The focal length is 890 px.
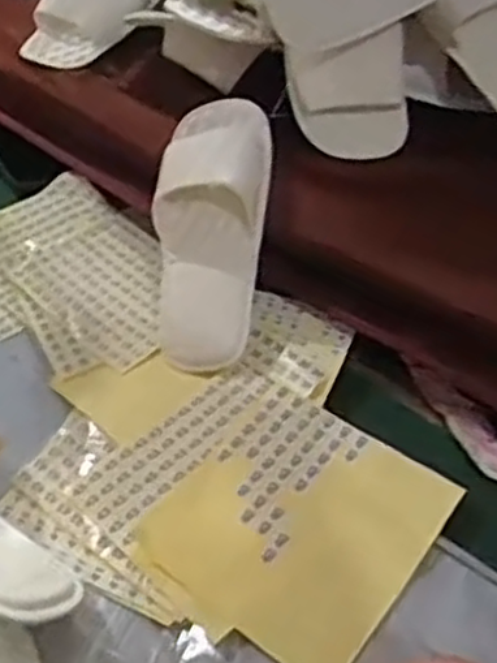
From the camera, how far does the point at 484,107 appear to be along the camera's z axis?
775mm

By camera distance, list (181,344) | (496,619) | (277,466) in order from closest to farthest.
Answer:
(496,619)
(277,466)
(181,344)

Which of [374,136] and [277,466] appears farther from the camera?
[374,136]

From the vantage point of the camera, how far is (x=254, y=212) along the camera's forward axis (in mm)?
707

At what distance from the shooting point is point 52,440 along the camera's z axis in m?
0.672

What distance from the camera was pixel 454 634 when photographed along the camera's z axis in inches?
22.34

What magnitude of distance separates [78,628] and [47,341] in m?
0.256

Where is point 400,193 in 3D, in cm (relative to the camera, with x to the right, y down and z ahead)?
(12.2, -11.1, 71.5)

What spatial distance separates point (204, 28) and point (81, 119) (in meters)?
0.182

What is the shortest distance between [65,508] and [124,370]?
0.428 feet

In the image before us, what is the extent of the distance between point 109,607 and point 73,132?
475 mm

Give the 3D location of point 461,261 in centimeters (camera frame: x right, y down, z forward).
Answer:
(15.6, -5.2, 66.1)

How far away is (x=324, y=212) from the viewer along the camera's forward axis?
70.5 cm

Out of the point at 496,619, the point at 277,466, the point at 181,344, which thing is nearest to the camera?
the point at 496,619

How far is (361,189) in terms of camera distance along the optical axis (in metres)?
0.725

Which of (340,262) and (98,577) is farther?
(340,262)

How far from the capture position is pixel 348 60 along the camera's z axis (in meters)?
0.726

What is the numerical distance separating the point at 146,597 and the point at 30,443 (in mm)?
154

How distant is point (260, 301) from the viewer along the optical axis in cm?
74.9

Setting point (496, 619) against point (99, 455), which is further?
point (99, 455)

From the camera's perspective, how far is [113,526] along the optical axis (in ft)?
2.033

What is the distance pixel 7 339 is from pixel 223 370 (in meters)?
0.191

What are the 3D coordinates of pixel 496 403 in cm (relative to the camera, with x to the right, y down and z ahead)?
(17.2, 4.8, 63.7)
